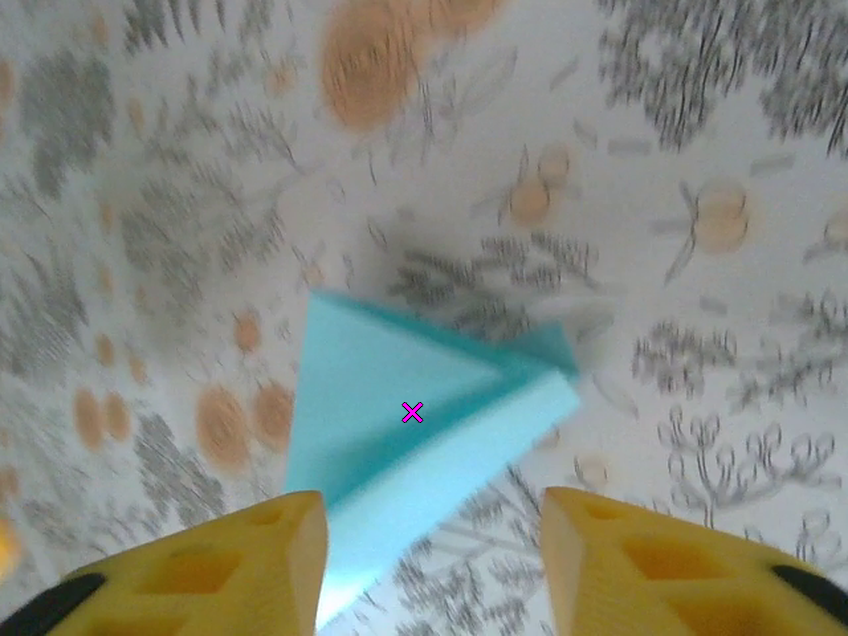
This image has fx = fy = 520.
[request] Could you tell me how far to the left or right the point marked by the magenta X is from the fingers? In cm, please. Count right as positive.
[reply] -0.5
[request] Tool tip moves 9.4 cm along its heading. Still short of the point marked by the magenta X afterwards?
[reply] No
